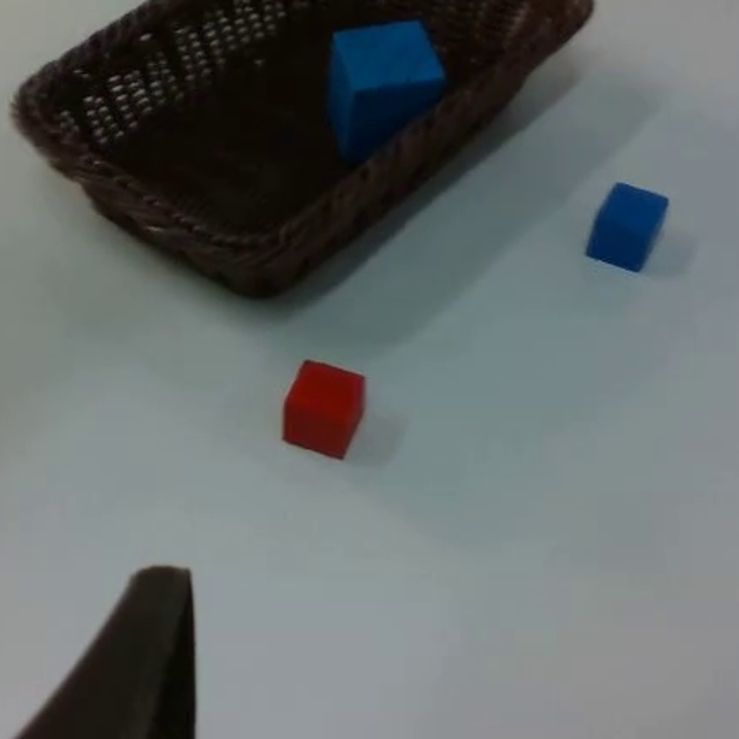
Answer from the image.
Operator: Before I do anything, I need to know how wide the small blue block @ 629,226 is. [centimeters] Digits only.
Robot: 3.2
Operator: Please report the distance between the lens and the basket. [centimeters] Digits only.
Robot: 49.9
Operator: Camera-to-red block @ 322,409 range? [centimeters] Digits only.
Robot: 45.6
Operator: Checking: how far is the small blue block @ 629,226 from the basket @ 155,205? [centimeters] Digits only.
Robot: 23.4
